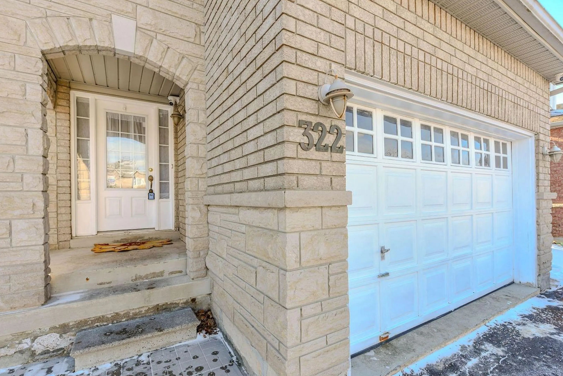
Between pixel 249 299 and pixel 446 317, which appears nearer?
pixel 249 299

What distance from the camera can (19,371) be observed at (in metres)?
1.92

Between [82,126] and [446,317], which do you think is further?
[82,126]

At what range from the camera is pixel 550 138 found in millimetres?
5862

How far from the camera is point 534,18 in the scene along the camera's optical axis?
2784mm

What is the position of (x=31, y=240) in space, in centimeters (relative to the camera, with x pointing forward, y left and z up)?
(211, 216, -46)

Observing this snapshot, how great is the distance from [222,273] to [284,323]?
1.12 m

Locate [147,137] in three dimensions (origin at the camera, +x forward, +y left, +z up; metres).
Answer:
(4.49, 2.42, 0.88)

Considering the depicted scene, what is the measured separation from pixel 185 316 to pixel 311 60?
2.55 m

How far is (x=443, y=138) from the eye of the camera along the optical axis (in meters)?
3.10

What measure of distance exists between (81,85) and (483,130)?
5.94m

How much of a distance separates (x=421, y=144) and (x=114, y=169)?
463 centimetres

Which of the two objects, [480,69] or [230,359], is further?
[480,69]

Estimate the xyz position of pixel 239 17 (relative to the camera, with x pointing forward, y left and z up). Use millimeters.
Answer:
(2131, 355, 1401)

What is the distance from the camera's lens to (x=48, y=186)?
2.43m

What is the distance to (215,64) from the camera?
2.65 meters

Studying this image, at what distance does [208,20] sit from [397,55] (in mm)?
2056

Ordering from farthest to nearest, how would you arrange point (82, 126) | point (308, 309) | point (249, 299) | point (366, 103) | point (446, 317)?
point (82, 126) → point (446, 317) → point (366, 103) → point (249, 299) → point (308, 309)

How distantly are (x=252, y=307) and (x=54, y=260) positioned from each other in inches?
111

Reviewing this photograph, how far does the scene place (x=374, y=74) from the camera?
6.66ft

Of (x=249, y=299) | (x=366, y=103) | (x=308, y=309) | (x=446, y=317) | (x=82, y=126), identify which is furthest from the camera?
(x=82, y=126)

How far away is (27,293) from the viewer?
2081 mm

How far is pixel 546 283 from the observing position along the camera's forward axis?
12.6 feet
